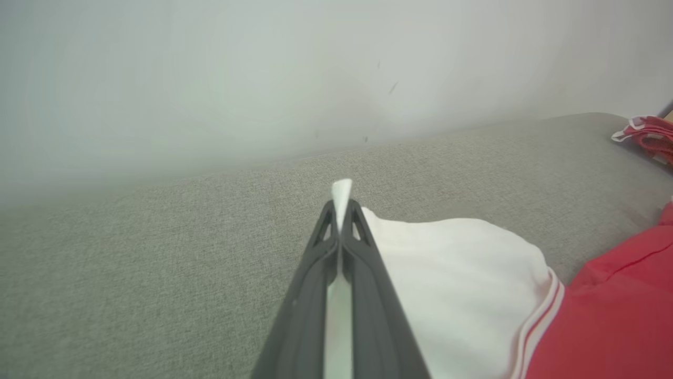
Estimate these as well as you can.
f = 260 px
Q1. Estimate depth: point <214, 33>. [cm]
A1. 27.0 centimeters, roughly.

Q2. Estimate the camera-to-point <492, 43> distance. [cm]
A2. 40.7 centimeters.

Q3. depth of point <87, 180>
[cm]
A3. Roughly 32.2 centimeters.

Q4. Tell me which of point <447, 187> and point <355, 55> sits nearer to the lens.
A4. Point <447, 187> sits closer.

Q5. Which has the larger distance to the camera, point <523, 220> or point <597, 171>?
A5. Point <597, 171> lies farther out.

